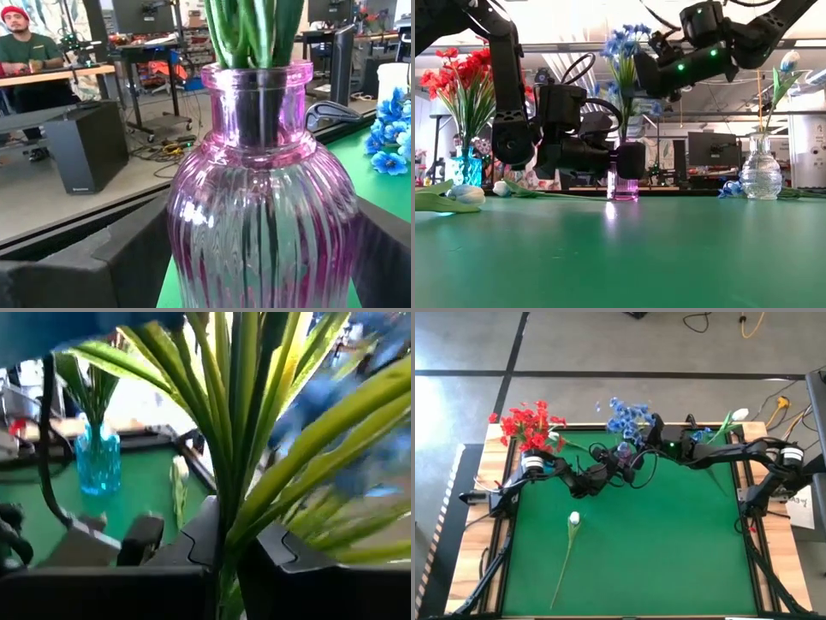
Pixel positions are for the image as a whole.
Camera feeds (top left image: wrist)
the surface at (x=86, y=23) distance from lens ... 4.1 m
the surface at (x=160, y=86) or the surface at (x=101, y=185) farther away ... the surface at (x=160, y=86)
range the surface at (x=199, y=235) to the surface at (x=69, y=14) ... 4.7 m
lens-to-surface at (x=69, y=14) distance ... 3.9 m
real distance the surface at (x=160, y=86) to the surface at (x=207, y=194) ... 4.9 m
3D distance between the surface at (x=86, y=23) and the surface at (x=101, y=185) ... 3.0 m
